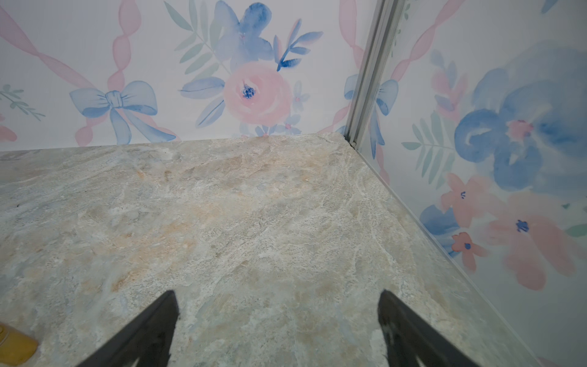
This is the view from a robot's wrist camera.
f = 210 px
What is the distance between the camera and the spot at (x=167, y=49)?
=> 0.363 m.
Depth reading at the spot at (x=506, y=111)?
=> 0.220 m.
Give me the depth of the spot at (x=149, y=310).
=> 0.080 m.
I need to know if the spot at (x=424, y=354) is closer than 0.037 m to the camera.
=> No.
